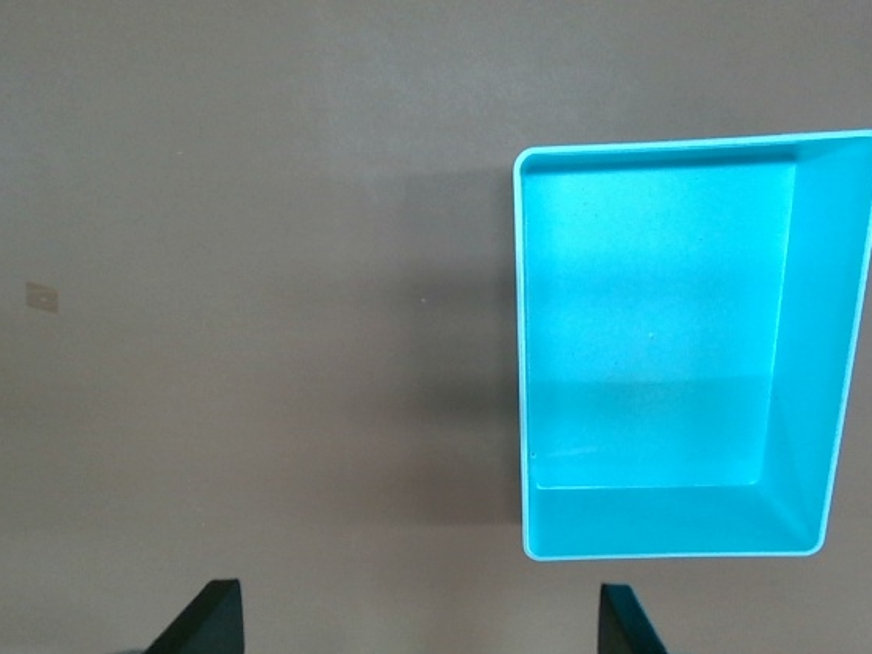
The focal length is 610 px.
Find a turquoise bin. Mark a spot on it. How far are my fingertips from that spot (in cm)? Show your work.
Where the fingertips would meet: pixel (426, 599), depth ~ 16.4 cm
Turquoise bin: pixel (693, 270), depth ~ 51.8 cm
Forward = object depth - fingertip depth = 51.8 - 16.4 = 35.4 cm
Right of the fingertips ~ 20.5 cm
Down from the fingertips ~ -15.3 cm
Distance = sqrt(forward**2 + right**2 + down**2) = sqrt(35.4**2 + 20.5**2 + (-15.3)**2) = 43.7 cm
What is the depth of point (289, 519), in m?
0.615
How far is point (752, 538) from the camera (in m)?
0.502
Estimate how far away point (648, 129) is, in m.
0.485
